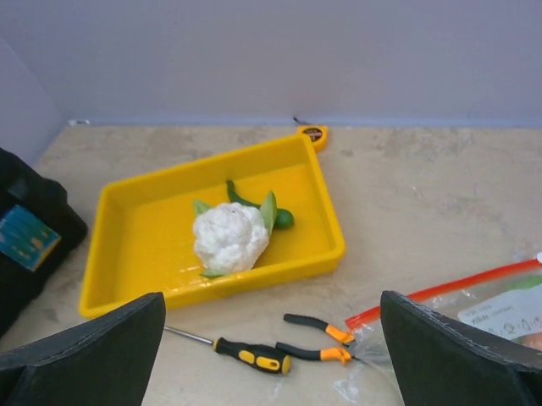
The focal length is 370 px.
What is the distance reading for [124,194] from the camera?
0.649 meters

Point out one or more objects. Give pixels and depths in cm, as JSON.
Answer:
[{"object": "cauliflower", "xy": [229, 236], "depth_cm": 49.8}, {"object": "bag", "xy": [503, 309], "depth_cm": 44.1}, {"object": "tray", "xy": [132, 221], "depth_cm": 65.8}, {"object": "pliers", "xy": [322, 355], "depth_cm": 44.1}]

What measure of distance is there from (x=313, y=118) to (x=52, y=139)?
65.4cm

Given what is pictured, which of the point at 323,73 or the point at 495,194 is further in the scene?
the point at 323,73

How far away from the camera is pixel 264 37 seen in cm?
62.9

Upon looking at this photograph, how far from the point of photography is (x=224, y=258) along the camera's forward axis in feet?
1.619

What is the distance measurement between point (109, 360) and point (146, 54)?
73.7 cm

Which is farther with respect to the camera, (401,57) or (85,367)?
(401,57)

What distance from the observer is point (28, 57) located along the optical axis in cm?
80.9

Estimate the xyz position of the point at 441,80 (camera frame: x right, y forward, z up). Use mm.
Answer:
(284, 606, 203)

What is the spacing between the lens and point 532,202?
0.519 metres

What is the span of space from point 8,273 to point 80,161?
0.347 metres

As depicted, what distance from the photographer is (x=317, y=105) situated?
0.710 m

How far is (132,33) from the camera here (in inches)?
27.21

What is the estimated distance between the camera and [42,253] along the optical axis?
1.837 ft

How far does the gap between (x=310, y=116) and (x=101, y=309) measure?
1.647 ft

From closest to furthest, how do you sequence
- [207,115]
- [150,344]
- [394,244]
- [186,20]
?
1. [150,344]
2. [394,244]
3. [186,20]
4. [207,115]

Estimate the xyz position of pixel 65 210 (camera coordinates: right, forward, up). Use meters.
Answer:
(-0.330, 0.591, -0.012)
